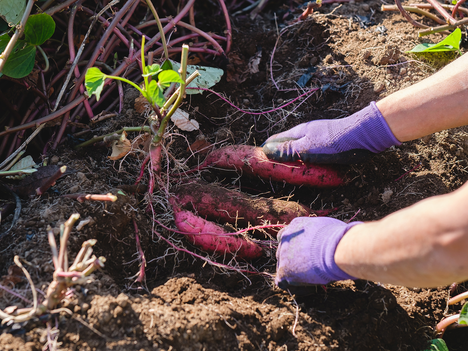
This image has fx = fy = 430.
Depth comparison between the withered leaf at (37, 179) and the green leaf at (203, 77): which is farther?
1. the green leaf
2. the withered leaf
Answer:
1
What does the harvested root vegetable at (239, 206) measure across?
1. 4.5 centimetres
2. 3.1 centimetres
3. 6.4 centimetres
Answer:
1
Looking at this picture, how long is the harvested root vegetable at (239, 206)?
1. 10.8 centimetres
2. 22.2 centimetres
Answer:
2
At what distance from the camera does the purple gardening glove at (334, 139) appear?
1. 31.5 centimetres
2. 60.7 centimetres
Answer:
2
